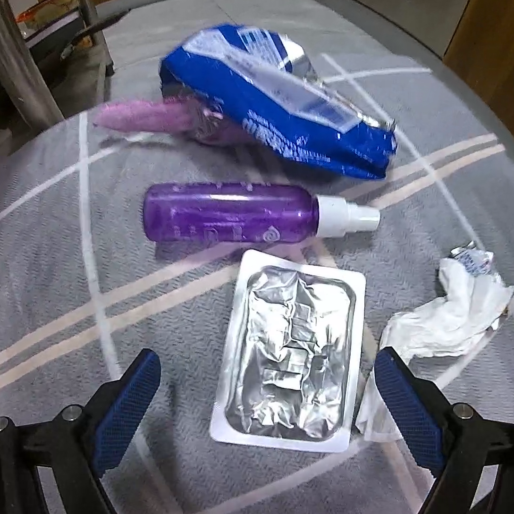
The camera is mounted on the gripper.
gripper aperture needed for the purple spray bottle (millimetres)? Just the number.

30

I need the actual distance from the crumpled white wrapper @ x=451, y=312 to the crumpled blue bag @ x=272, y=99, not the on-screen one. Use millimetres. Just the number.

156

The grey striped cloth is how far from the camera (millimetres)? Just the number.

142

